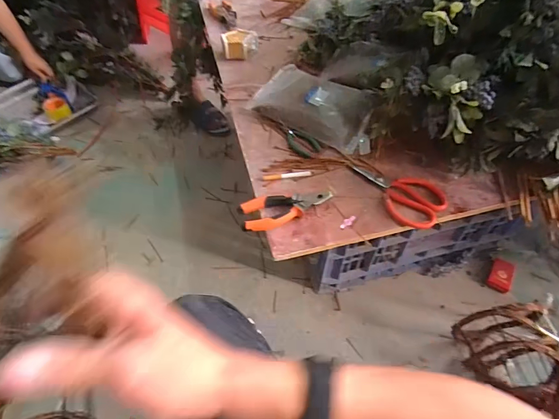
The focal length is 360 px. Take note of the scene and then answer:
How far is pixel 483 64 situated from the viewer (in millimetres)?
553

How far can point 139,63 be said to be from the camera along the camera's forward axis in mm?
1444

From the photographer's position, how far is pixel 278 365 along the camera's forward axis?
24.9cm

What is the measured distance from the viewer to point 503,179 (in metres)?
0.65

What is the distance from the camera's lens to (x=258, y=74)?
33.10 inches

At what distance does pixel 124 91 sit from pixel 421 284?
1.30 meters

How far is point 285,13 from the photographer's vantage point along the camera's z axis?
98.3 centimetres

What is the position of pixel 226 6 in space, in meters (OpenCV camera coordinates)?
(-0.145, -0.555, 0.993)

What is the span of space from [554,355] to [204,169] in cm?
106.2

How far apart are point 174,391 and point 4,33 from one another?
5.363ft

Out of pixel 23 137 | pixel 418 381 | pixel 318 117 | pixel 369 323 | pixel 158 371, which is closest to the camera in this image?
pixel 158 371

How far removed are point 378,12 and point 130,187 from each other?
0.89m

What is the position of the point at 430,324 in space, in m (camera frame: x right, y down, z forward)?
(0.395, 0.300, 0.948)

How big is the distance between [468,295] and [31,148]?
4.623ft

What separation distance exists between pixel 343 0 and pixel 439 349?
911mm

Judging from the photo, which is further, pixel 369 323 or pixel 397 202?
pixel 369 323

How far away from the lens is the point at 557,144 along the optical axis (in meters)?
0.55

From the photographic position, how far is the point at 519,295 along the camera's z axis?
984 mm

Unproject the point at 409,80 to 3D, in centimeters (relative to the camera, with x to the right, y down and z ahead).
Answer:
(20.9, -20.7, 58.5)

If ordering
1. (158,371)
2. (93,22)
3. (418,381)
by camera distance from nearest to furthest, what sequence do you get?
(158,371)
(418,381)
(93,22)

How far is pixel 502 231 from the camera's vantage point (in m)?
1.05

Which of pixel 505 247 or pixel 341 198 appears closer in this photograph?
pixel 341 198

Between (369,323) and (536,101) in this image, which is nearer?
(536,101)
